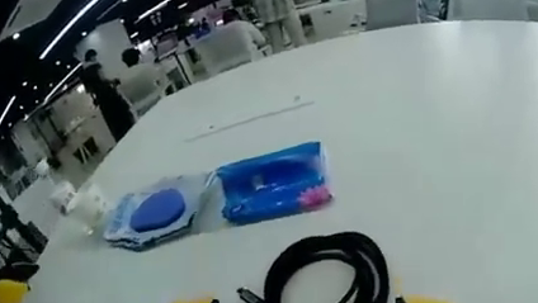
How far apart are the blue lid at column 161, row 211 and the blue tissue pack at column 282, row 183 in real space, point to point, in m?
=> Estimated: 0.191 meters.
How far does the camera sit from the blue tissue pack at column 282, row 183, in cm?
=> Somewhere near 30.7 centimeters.
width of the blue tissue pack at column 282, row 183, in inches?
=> Probably around 2.8 inches.
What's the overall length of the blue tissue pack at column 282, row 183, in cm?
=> Roughly 12.3 centimeters.
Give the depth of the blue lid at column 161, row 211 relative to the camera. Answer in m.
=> Roughly 0.350 meters.
